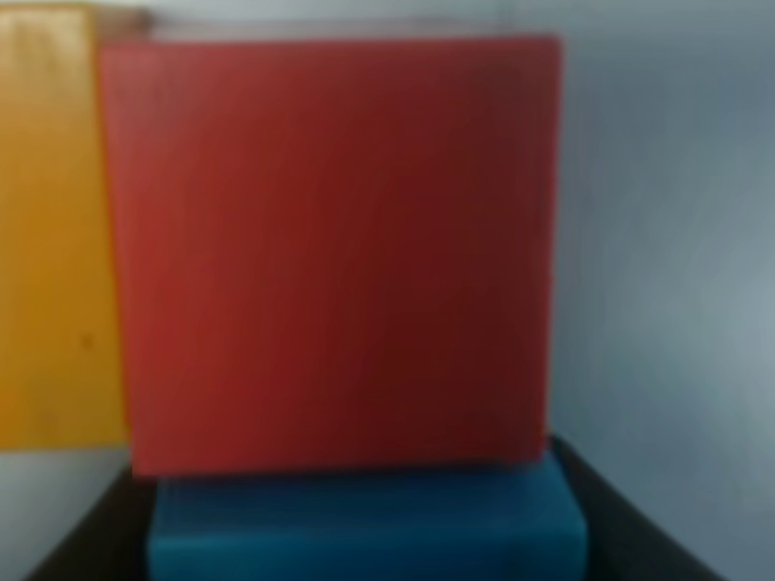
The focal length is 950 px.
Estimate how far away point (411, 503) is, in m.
0.102
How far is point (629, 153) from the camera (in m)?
0.133
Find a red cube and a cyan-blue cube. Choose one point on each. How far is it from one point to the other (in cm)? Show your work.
Red cube: pixel (332, 204), depth ~ 8.7 cm
Cyan-blue cube: pixel (428, 547), depth ~ 9.9 cm
Gap in the image plane ~ 3.7 cm
Depth gap = 9.9 - 8.7 = 1.2 cm
Total distance = sqrt(gap in the image plane**2 + depth gap**2) = sqrt(3.7**2 + 1.2**2) = 3.9 cm
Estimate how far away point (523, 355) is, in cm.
9.3
